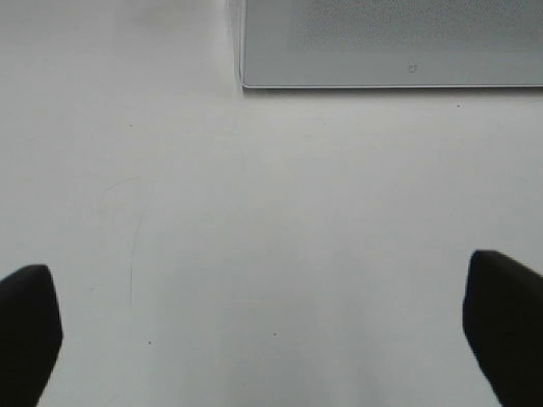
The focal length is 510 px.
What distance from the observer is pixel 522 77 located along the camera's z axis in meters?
0.564

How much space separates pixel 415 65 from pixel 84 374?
424mm

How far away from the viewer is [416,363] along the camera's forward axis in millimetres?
385

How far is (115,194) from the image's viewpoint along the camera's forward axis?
0.464m

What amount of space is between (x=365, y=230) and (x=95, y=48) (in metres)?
0.383

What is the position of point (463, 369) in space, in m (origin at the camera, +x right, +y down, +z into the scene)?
(0.139, 0.120, 0.385)

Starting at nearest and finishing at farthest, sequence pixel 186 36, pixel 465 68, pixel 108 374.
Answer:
pixel 108 374 < pixel 465 68 < pixel 186 36

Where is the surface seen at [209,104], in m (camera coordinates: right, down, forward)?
(-0.067, -0.106, 0.546)

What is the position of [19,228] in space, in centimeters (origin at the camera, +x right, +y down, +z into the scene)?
(-21.3, 2.1, 43.5)

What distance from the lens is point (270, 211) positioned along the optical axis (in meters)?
0.462

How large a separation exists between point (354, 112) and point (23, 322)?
1.583 ft

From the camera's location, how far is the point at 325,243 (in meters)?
0.445

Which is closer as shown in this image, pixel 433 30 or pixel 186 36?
pixel 433 30

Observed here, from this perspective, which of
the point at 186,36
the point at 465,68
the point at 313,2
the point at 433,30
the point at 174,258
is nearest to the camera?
the point at 174,258

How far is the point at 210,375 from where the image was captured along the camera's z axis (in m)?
0.370

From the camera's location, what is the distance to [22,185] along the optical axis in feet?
1.520

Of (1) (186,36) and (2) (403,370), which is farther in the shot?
(1) (186,36)

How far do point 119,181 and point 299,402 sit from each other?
24.9cm

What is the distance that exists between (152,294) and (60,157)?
0.580 feet

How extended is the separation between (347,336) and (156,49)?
400mm

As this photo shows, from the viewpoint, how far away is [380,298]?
1.363 ft

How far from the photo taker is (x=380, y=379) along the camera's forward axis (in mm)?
377

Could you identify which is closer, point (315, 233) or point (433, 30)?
point (315, 233)
